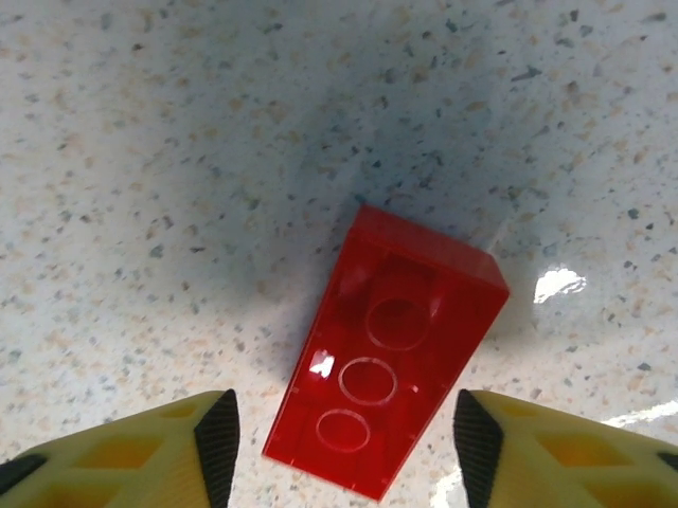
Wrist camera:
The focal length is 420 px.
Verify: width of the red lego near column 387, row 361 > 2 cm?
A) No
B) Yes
B
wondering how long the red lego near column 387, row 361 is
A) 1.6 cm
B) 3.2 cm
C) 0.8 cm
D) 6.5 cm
D
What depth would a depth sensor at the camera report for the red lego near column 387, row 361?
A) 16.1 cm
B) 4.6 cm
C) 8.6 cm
C
